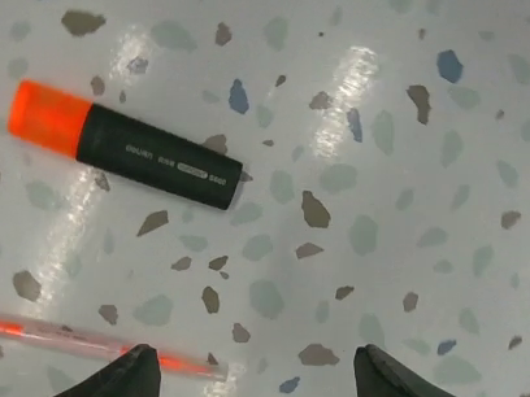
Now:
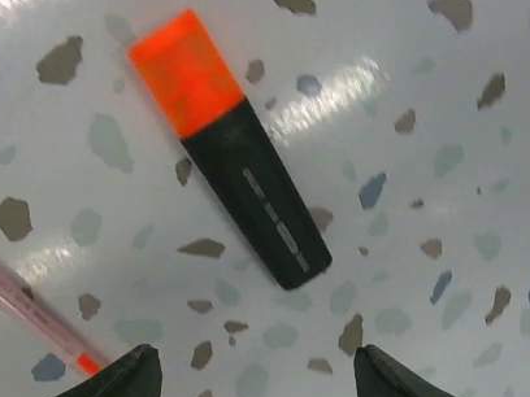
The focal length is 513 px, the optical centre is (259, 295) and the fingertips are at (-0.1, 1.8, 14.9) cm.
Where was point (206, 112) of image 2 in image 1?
[74, 131]
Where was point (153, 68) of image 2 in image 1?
[26, 130]
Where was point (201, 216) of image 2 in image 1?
[135, 201]
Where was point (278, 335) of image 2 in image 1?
[255, 247]
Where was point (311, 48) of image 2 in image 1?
[119, 43]
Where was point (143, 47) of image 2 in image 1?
[12, 124]
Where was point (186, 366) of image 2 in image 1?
[206, 315]
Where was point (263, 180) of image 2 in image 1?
[145, 146]
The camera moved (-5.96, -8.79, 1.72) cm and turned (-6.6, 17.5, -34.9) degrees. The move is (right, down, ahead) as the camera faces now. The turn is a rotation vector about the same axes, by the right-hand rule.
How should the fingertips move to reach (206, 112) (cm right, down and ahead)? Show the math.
In image 1: (74, 131)
Lens distortion: small
Corrected for the turn = (74, 131) rotated by (6.6, -17.5, 34.9) degrees = (47, -109)
Shift in y = -109 - 112 = -221 px
Pixels from centre = -109 - 295 = -404 px
Depth = (focal length * move down - pixels from centre * move ahead) / shift = (513 * (-8.79) - (-404) * 1.72) / (-221) = (-4509.27 - (-694.88)) / (-221) = -3814.39 / (-221) = 17.3 cm
Right of the camera = (x - centre x) * depth / focal length = (206 - 259) * 17.3 / 513 = -1.8 cm
Down from the camera = (y - centre y) * depth / focal length = (112 - 295) * 17.3 / 513 = -6.2 cm
Offset = (right, down, depth) - fingertips = (-1.8, -6.2, 17.3) - (-0.1, 1.8, 14.9) = (-1.7, -8.0, 2.4) cm
If I closed now, would that point be between the fingertips? no
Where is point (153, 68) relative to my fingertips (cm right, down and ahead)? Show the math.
In image 1: (26, 130)
Lens distortion: small
Corrected for the turn = (26, 130) rotated by (6.6, -17.5, 34.9) degrees = (-7, -157)
Shift in y = -157 - 68 = -225 px
Pixels from centre = -157 - 295 = -452 px
Depth = (focal length * move down - pixels from centre * move ahead) / shift = (513 * (-8.79) - (-452) * 1.72) / (-225) = (-4509.27 - (-777.44)) / (-225) = -3731.83 / (-225) = 16.6 cm
Right of the camera = (x - centre x) * depth / focal length = (153 - 259) * 16.6 / 513 = -3.4 cm
Down from the camera = (y - centre y) * depth / focal length = (68 - 295) * 16.6 / 513 = -7.3 cm
Offset = (right, down, depth) - fingertips = (-3.4, -7.3, 16.6) - (-0.1, 1.8, 14.9) = (-3.3, -9.1, 1.7) cm
If I closed now, would that point be between the fingertips? no
